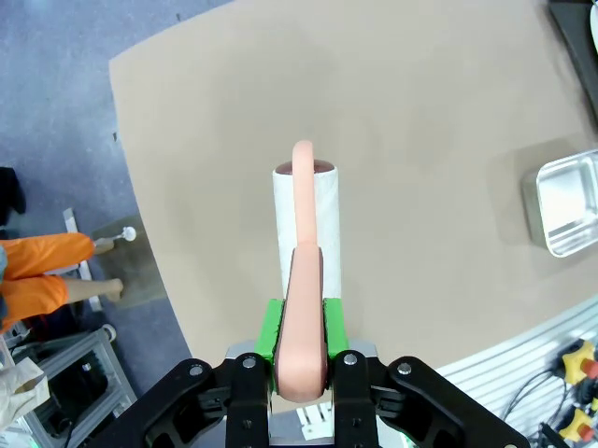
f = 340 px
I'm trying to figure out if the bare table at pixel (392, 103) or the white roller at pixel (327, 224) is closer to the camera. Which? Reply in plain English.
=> The white roller is nearer.
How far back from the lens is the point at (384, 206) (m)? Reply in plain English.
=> Close to 0.428 metres.
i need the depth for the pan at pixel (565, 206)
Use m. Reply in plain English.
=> Estimated at 0.409 metres.
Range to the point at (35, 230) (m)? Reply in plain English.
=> The camera is 1.427 metres from the point at (35, 230).
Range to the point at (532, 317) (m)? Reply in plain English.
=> Looks like 0.427 metres.
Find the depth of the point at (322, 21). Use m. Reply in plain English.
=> About 0.409 metres from the camera.
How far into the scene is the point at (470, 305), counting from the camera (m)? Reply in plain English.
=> It's about 0.432 metres away.
